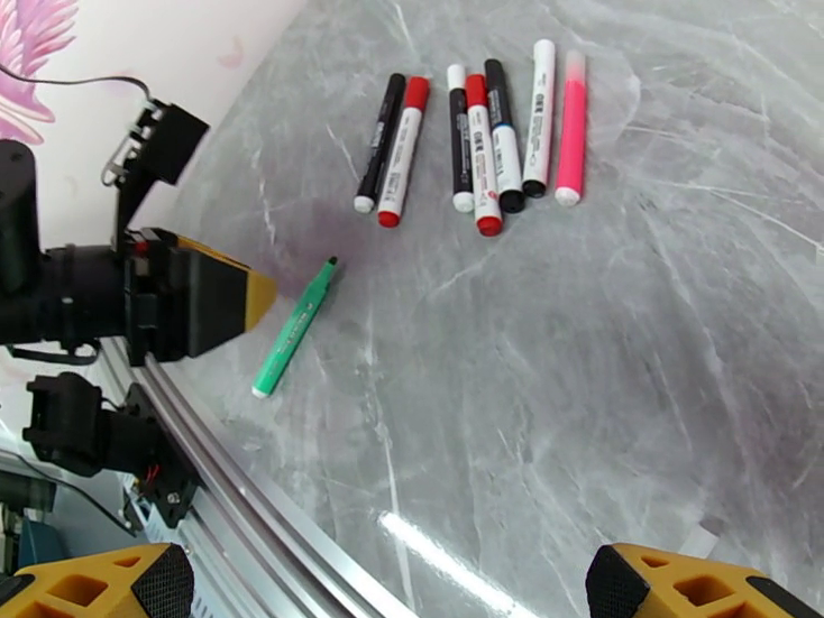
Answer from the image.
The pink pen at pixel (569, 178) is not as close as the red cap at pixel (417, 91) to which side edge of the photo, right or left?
left
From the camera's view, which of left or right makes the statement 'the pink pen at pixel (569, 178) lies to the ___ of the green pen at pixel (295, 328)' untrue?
left
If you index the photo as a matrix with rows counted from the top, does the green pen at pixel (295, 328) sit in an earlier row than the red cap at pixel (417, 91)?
no
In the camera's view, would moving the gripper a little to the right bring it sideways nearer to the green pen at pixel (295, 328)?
no
